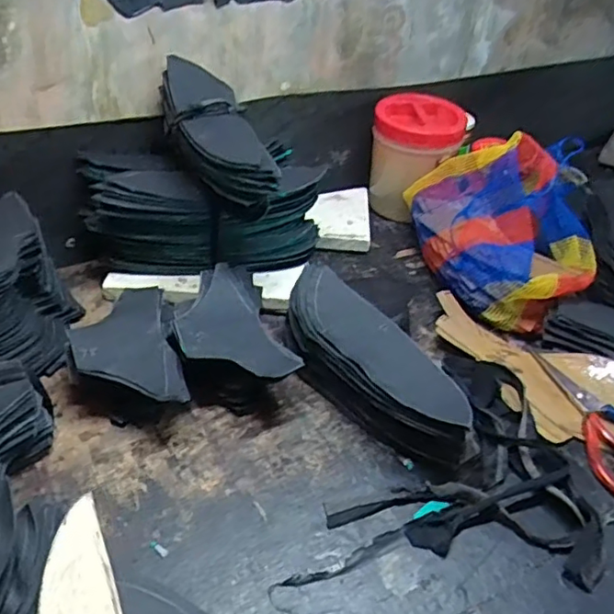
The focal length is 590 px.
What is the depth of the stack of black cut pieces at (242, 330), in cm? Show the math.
Edge pixels: (215, 266), (284, 377)
Actual size ~ 12.7 cm
Size in the image = sqrt((284 - 215)**2 + (377 - 266)**2) = 131 px
Distance from the camera = focal length * actual size / size in the image = 590 * 12.7 / 131 = 57.2 cm
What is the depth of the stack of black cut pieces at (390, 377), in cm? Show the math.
Edge pixels: (289, 301), (466, 450)
Actual size ~ 21.4 cm
Size in the image = sqrt((466 - 289)**2 + (450 - 301)**2) = 231 px
Distance from the camera = focal length * actual size / size in the image = 590 * 21.4 / 231 = 54.7 cm
